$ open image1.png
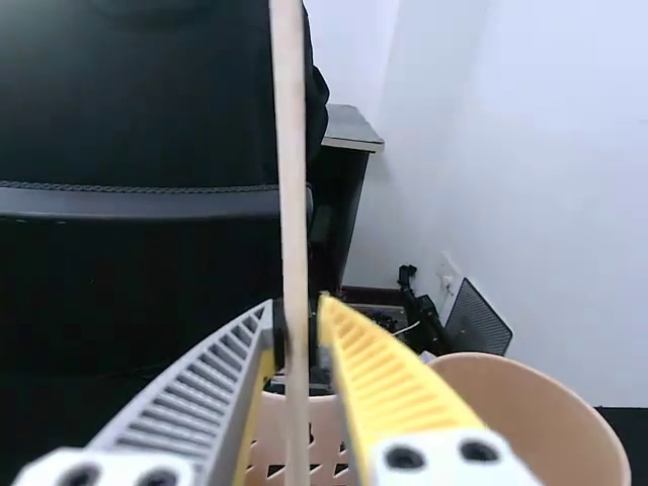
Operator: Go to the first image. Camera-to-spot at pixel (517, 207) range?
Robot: 1.13 meters.
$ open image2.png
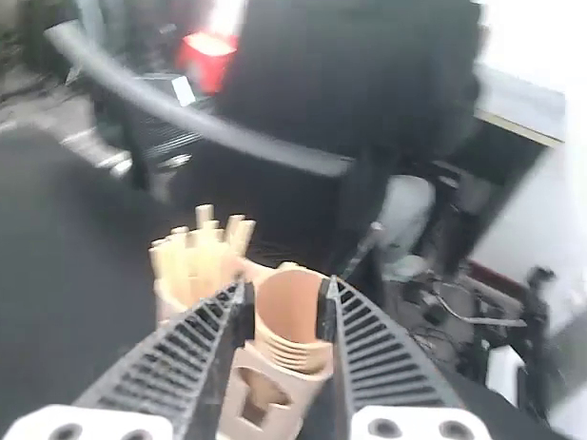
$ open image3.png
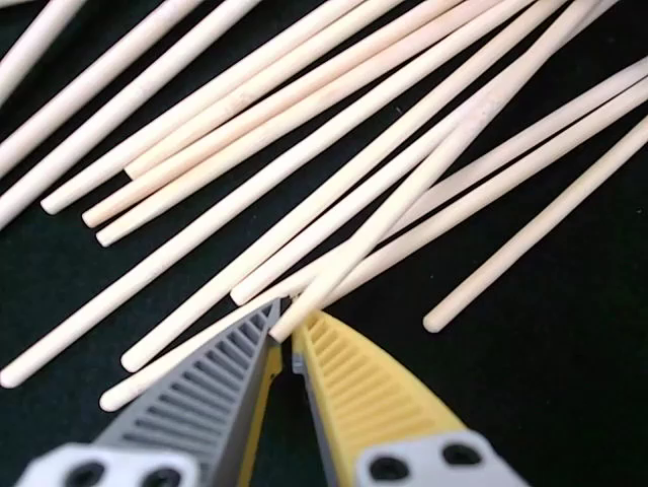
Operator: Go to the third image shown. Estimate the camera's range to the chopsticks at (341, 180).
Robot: 0.13 meters.
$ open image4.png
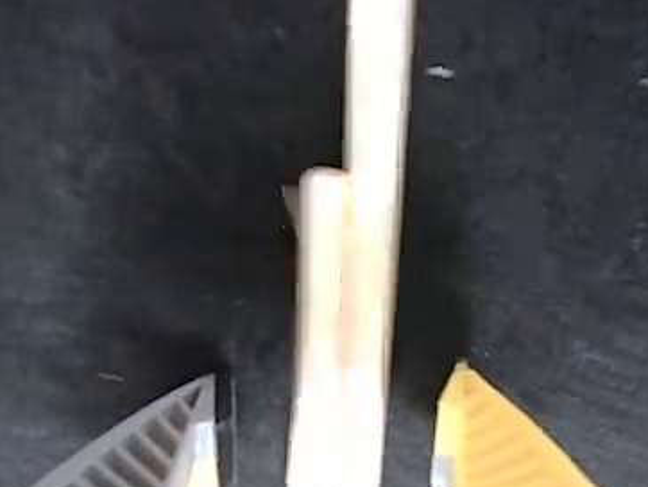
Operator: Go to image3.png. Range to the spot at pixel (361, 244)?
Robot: 0.12 meters.
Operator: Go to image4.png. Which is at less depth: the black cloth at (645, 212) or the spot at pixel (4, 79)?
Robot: The spot at pixel (4, 79).
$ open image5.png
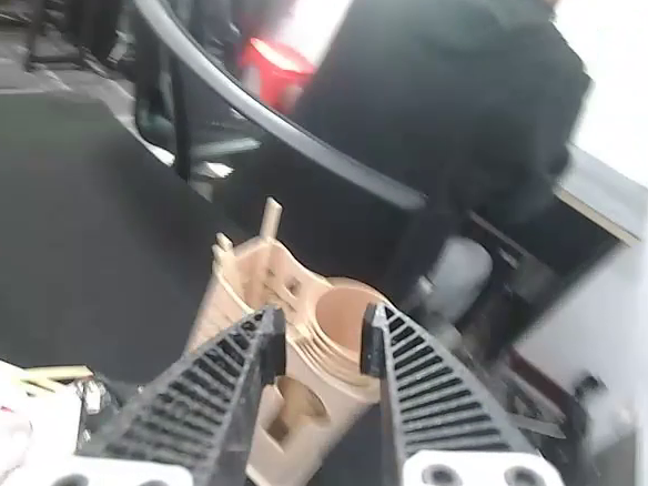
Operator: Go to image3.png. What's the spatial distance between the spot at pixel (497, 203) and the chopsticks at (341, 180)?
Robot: 0.05 meters.
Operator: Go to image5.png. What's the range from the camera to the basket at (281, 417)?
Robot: 0.38 meters.
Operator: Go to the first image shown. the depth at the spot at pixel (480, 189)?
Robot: 1.26 meters.
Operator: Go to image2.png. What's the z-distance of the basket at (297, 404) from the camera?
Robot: 0.32 meters.
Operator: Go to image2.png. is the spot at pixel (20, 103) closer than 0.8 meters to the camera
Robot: No.
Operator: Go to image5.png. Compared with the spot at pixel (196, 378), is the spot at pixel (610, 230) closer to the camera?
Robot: No.
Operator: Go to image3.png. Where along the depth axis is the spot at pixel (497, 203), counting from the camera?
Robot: 0.13 meters.
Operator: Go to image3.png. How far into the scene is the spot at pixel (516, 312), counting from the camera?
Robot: 0.13 meters.
